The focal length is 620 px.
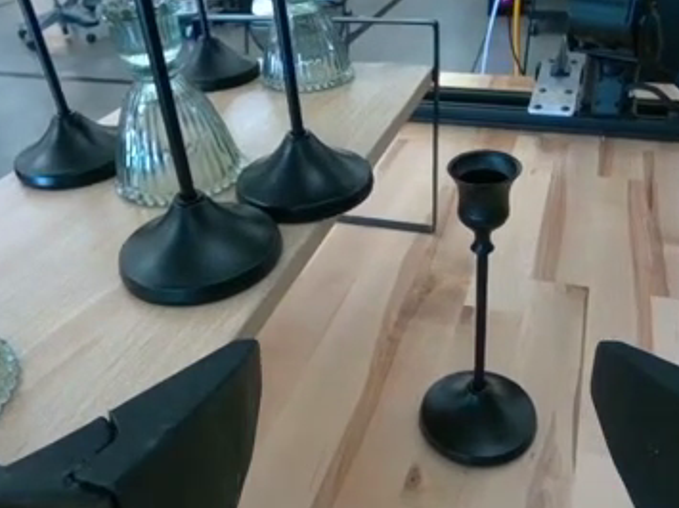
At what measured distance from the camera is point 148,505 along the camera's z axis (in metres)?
0.066

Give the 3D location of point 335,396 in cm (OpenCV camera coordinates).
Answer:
(-0.2, 8.8, 38.6)

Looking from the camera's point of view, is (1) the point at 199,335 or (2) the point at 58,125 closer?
(1) the point at 199,335

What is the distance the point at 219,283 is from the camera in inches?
9.49

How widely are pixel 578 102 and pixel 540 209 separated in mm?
202

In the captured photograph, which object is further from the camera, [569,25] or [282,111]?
[569,25]

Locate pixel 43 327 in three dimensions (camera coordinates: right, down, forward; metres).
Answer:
(-0.112, 0.028, 0.240)

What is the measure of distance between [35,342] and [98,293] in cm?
3.2

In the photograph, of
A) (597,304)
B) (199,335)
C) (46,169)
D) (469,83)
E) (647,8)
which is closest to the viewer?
(199,335)

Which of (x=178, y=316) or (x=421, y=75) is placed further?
(x=421, y=75)

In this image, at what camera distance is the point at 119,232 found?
0.294m

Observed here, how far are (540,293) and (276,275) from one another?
0.870 feet

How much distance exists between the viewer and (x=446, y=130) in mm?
701

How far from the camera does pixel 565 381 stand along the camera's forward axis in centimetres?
37.9

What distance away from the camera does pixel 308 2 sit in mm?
427

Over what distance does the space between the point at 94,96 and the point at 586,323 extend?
335.1 cm

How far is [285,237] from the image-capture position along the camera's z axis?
275 millimetres

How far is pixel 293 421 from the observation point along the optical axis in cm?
37.3

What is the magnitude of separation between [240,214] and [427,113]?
509mm

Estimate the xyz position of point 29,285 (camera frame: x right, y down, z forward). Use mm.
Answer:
(-129, 13, 264)

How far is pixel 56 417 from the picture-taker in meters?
0.199

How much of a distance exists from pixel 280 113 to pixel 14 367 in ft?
0.778

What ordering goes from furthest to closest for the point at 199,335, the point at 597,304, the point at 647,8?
the point at 647,8
the point at 597,304
the point at 199,335
